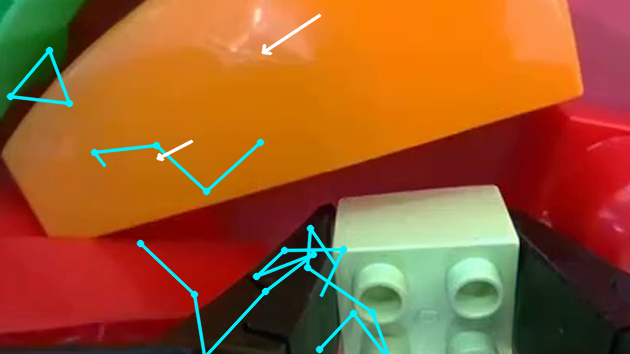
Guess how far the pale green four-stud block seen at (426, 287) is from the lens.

9 centimetres

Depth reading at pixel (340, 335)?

9 centimetres

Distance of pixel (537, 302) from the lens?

8 centimetres

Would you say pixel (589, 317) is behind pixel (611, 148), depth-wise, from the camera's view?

no

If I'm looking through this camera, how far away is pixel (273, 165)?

9 centimetres

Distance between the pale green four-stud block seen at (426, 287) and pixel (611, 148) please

4 centimetres

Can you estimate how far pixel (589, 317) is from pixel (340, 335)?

4 centimetres

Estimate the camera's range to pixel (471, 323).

9 centimetres

